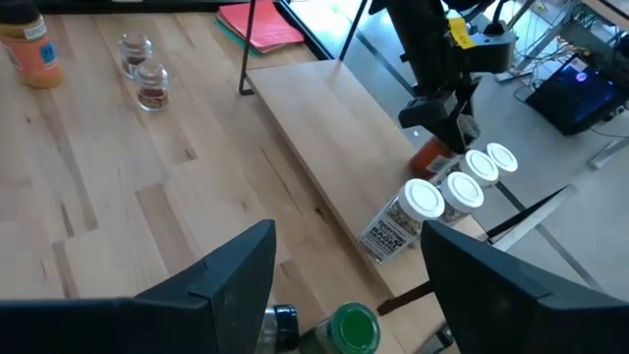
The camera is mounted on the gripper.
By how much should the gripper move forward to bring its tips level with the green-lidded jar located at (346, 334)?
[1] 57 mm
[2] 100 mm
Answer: 2
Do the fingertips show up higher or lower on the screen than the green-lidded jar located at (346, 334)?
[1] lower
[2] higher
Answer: 2
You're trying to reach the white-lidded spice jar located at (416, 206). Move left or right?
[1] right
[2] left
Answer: 1
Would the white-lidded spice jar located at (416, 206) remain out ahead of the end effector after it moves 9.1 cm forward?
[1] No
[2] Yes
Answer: 2
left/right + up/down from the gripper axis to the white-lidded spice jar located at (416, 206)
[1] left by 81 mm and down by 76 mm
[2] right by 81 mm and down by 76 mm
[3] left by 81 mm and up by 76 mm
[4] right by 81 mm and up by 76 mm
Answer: 2
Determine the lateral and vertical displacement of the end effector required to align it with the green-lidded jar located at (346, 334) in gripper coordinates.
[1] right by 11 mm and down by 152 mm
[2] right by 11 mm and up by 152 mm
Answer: 1
